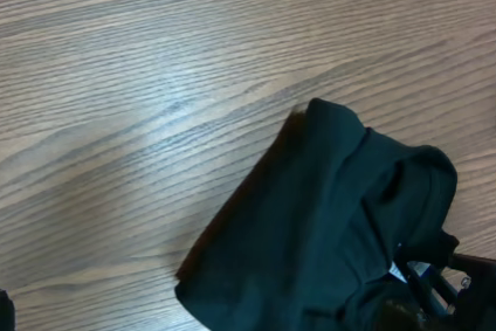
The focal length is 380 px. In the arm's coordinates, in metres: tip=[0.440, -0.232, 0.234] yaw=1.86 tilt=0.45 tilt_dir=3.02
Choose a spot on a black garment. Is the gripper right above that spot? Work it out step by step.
Black garment: at (342, 198)
Where the gripper would land: (143, 203)
Offset right in the image ≈ 0.142 m
Offset up in the image ≈ 0.011 m
Image right, in the arm's axes = (cos(yaw), sin(yaw)) = (cos(1.86), sin(1.86)) = (-0.285, 0.958)
Image up, in the arm's axes = (-sin(yaw), cos(yaw)) = (-0.958, -0.285)
Move = offset right × image right + offset up × image up = 0.142 × (-0.285, 0.958) + 0.011 × (-0.958, -0.285) = (-0.051, 0.133) m
Goal = tip + move = (0.440, -0.232) + (-0.051, 0.133) = (0.389, -0.099) m
Length of the move = √((-0.051)² + 0.133²) = 0.142 m
Lined up (within 0.02 m)? 0.142 ≥ 0.02, so no
